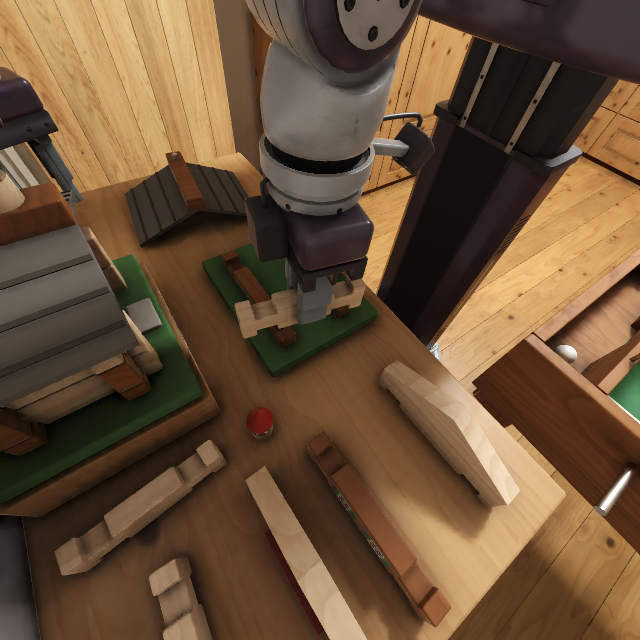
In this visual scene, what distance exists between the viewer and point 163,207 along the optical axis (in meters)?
0.477

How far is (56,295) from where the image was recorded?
194 mm

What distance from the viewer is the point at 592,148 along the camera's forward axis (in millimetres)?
2344

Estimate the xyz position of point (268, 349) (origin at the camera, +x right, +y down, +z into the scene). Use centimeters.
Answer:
(-6.0, 3.4, 36.2)

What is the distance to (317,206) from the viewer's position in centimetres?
18.6

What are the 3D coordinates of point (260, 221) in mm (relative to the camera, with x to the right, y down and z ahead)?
(-38, -63, 199)

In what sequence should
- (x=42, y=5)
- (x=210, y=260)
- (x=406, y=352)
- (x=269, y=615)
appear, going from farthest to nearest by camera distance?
(x=42, y=5) > (x=210, y=260) > (x=406, y=352) > (x=269, y=615)

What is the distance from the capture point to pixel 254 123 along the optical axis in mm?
1735

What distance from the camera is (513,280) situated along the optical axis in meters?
1.612

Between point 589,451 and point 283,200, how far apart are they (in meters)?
0.512

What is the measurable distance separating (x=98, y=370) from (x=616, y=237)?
262.4 centimetres

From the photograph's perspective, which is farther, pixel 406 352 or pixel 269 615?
pixel 406 352

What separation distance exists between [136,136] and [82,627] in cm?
155.9

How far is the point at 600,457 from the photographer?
1.339ft

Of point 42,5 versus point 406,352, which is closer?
point 406,352

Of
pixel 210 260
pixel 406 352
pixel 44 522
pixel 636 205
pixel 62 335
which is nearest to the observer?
pixel 62 335

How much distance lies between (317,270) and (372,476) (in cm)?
22.3

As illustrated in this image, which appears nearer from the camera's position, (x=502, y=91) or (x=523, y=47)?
(x=523, y=47)

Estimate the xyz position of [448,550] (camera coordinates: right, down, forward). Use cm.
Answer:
(11.6, 20.9, 28.1)

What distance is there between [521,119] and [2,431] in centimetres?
70.3

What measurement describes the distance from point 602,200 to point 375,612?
9.300ft

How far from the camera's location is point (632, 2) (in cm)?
20.7

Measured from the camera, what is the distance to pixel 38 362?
0.601 feet
